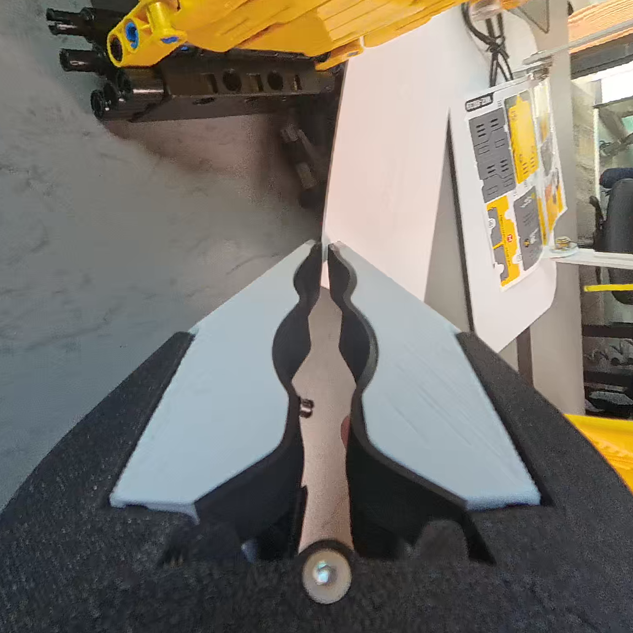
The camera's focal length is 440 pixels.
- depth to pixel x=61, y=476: 7.0 cm
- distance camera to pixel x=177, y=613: 5.1 cm
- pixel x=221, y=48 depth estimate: 10.2 cm
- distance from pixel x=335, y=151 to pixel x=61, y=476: 14.2 cm
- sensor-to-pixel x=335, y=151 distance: 17.0 cm
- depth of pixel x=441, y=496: 6.5 cm
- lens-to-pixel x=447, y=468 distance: 6.9 cm
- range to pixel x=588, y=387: 207.6 cm
